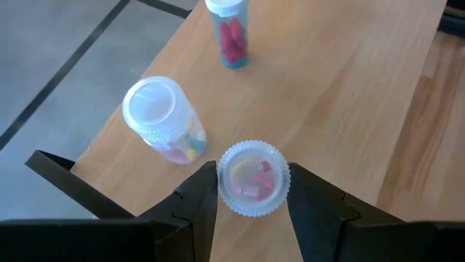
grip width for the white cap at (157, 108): 3 cm
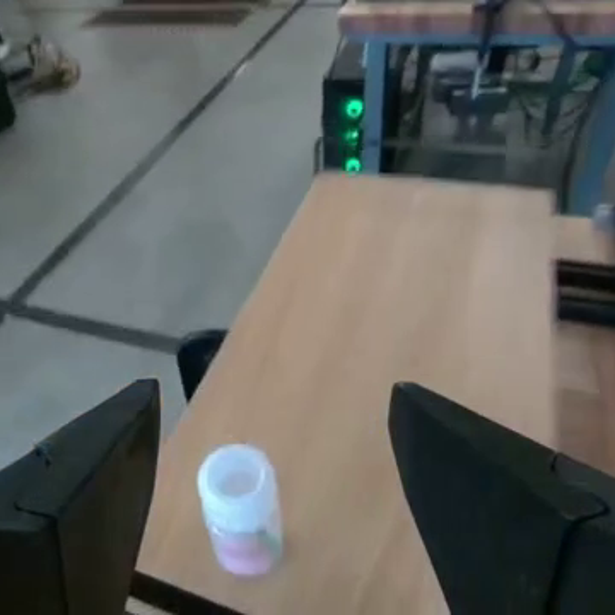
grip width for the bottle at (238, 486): 3 cm
